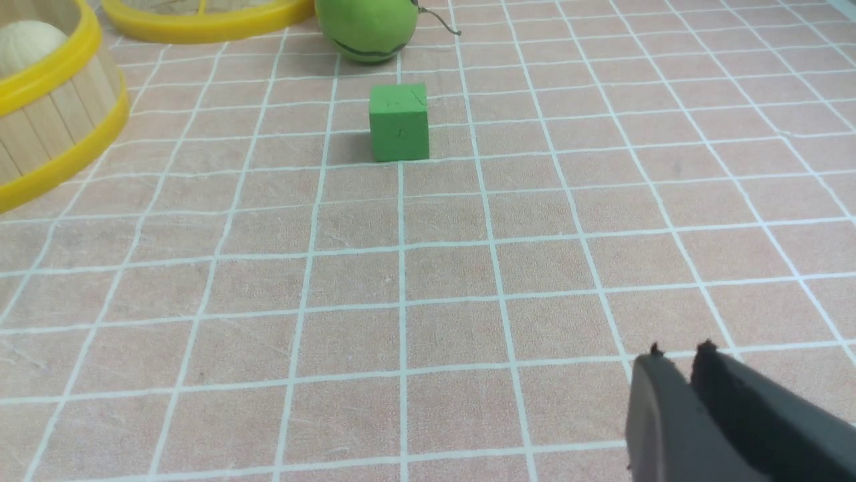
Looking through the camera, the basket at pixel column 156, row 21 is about 53 centimeters away.
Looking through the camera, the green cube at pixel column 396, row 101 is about 37 centimeters away.
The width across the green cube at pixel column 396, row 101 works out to 3 centimeters.
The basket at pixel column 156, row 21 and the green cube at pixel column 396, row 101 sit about 29 centimeters from each other.
